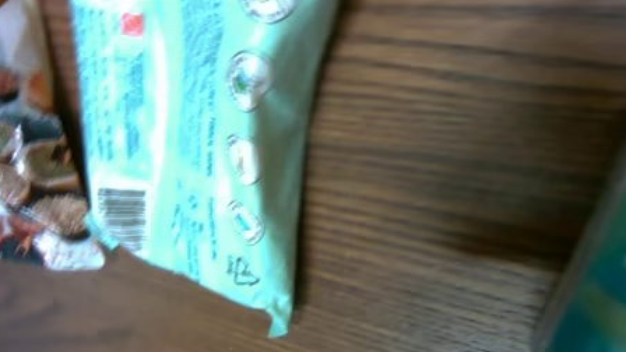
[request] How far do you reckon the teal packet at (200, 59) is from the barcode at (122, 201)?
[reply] About 6cm
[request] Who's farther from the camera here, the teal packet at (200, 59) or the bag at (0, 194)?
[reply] The bag
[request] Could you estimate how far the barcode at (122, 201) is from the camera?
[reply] About 14cm
